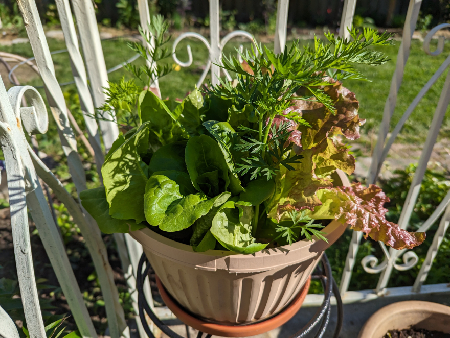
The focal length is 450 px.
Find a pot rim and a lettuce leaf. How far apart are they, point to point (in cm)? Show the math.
Pot rim: at (234, 257), depth ≈ 58.3 cm
Lettuce leaf: at (365, 214), depth ≈ 62.5 cm
Difference across the image ≈ 19.0 cm
Depth difference = 62.5 - 58.3 = 4.2 cm
Straight-line distance = √(difference across the image² + depth difference²) = √(19.0² + 4.2²) = 19.5 cm
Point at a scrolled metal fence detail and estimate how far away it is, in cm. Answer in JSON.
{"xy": [209, 52], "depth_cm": 82.2}
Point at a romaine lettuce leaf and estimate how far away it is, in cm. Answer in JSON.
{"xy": [127, 177], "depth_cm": 62.7}
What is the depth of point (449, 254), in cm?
112.9
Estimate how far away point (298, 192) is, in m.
0.602
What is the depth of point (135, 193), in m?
0.632
